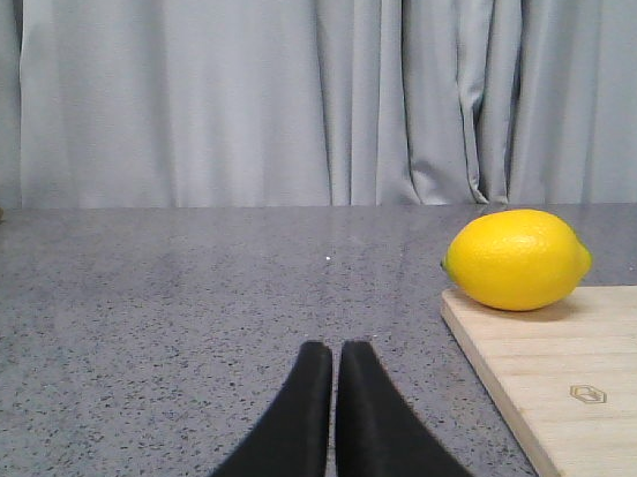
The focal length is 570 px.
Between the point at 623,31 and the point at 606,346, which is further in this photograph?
the point at 623,31

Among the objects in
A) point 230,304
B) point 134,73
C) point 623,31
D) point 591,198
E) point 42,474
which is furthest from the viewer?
point 591,198

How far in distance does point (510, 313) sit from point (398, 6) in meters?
0.420

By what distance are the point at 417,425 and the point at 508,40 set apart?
0.669 metres

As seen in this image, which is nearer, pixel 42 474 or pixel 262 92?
pixel 42 474

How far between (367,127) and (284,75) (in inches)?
4.65

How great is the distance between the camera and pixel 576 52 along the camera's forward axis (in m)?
0.710

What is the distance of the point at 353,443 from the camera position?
8.5cm

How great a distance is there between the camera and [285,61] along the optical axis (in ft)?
2.196

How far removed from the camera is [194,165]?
716 millimetres

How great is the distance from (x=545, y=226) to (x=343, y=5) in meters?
0.425

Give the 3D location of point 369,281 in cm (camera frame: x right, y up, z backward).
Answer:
(4.4, -3.7, -48.1)

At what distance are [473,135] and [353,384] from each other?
0.645m

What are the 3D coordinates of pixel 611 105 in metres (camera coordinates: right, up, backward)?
(0.390, 0.178, -0.749)

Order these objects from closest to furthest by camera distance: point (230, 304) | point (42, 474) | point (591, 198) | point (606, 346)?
point (42, 474), point (606, 346), point (230, 304), point (591, 198)

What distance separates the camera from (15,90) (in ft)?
2.156

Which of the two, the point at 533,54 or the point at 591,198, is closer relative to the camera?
the point at 533,54

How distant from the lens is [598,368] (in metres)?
0.312

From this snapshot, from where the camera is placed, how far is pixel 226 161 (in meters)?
0.718

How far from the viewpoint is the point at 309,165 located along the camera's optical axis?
2.335 feet

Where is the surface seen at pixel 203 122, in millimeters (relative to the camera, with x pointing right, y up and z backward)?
(-142, 144, -706)

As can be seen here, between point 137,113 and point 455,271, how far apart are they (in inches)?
18.18

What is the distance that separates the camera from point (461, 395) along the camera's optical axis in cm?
31.9
